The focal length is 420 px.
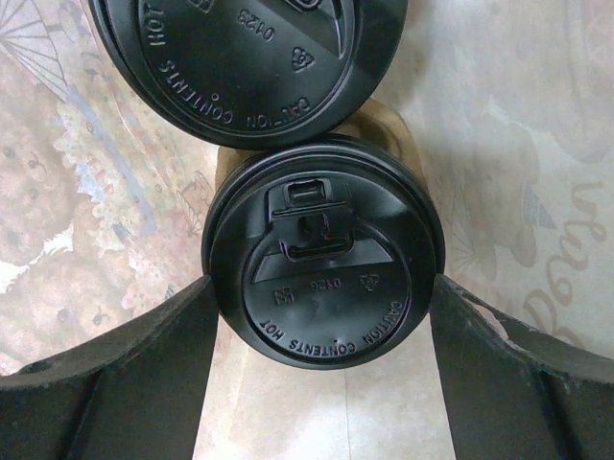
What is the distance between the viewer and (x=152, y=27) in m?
0.113

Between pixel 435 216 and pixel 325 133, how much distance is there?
46mm

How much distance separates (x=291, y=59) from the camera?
0.391 ft

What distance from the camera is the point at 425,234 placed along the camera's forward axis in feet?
0.442

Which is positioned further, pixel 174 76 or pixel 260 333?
pixel 260 333

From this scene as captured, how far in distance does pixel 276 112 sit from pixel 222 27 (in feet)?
0.089

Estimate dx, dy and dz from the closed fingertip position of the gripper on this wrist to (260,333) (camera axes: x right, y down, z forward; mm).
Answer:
(-22, 16, -10)

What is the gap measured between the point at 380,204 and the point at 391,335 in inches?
1.82

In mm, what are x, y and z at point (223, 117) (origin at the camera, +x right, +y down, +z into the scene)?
(-25, -34, 125)

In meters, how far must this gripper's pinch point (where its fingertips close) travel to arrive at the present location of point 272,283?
0.022

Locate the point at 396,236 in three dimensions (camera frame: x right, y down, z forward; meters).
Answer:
(0.030, 0.002, 0.135)

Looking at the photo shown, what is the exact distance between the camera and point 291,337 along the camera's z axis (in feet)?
0.464

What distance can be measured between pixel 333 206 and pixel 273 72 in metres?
0.044

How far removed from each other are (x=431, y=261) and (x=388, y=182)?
3.0cm

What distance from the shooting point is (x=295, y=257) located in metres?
0.136

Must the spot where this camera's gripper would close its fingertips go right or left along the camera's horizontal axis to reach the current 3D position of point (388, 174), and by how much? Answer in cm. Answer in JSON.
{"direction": "right", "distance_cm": 2.0}

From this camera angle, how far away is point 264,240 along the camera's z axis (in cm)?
13.4

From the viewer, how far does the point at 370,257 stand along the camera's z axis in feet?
0.447

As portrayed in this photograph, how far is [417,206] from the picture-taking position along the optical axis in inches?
5.35

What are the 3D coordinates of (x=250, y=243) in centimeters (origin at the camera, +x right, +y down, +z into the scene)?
(-1.8, 0.4, 13.4)

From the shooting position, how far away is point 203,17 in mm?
113

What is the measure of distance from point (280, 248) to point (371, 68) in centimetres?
6.2
